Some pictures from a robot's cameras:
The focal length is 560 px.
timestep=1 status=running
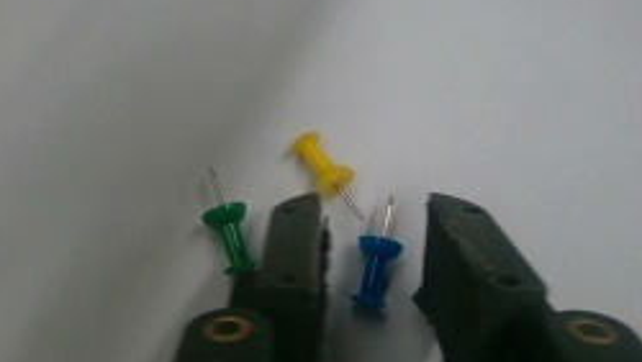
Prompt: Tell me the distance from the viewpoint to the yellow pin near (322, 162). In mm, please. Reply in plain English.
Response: Roughly 120 millimetres.

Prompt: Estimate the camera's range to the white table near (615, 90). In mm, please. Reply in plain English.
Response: About 137 millimetres.

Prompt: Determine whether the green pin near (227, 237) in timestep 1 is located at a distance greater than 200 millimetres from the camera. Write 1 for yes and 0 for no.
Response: 0

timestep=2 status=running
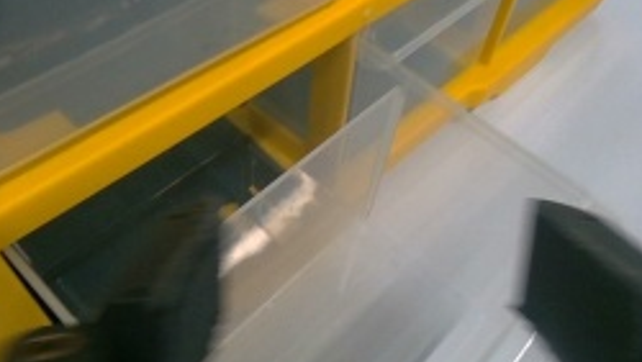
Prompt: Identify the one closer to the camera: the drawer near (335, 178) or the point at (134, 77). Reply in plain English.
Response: Looks like the point at (134, 77).

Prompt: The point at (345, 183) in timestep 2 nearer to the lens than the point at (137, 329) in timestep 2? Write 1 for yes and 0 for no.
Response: 0

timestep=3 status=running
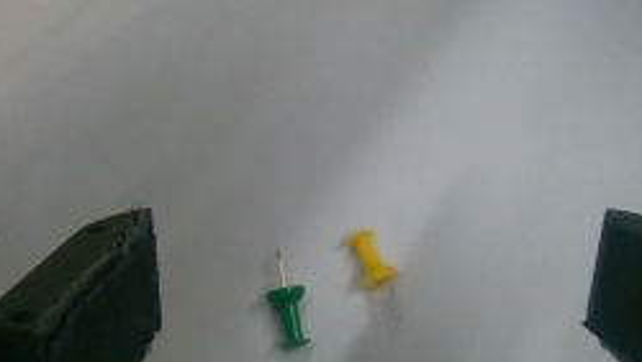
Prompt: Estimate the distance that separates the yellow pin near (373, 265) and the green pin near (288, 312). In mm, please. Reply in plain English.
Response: I'd say 24 millimetres.

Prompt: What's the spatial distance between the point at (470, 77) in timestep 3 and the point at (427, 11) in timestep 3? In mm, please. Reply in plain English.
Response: approx 28 millimetres

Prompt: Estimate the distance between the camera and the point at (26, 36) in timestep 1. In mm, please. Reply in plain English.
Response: Roughly 134 millimetres from the viewpoint.

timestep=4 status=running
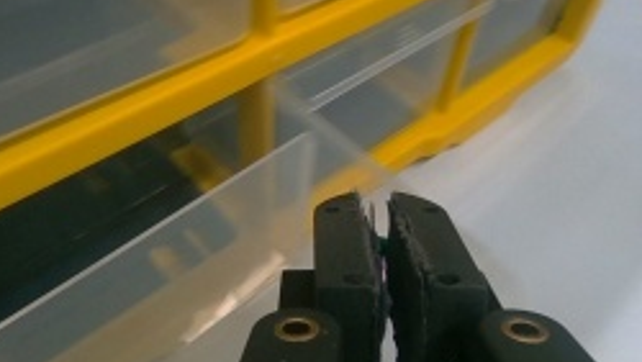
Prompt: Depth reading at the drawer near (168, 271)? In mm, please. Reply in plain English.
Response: Maybe 162 millimetres.

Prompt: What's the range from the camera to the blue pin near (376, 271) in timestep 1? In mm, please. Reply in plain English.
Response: 111 millimetres from the camera.

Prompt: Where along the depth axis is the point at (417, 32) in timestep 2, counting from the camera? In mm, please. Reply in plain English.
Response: Its depth is about 198 millimetres.

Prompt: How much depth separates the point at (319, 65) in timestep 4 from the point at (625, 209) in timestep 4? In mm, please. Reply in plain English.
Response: 109 millimetres more distance.

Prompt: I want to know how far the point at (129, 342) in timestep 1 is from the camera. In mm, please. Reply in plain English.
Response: I'd estimate 107 millimetres.

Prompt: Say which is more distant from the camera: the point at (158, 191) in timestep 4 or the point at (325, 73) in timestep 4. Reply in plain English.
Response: the point at (158, 191) in timestep 4

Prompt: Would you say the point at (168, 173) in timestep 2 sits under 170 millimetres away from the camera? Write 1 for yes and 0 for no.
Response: 0

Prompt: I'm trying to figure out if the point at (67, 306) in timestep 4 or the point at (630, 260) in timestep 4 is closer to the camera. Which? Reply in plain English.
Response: the point at (67, 306) in timestep 4

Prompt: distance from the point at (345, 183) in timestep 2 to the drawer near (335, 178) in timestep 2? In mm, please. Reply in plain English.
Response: Close to 12 millimetres.

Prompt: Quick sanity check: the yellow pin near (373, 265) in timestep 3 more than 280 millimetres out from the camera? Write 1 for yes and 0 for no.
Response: 0

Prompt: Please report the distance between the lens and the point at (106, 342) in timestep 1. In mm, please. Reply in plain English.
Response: The point at (106, 342) in timestep 1 sits about 106 millimetres away.

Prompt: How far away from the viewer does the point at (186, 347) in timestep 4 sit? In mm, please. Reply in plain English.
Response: It's 227 millimetres away.

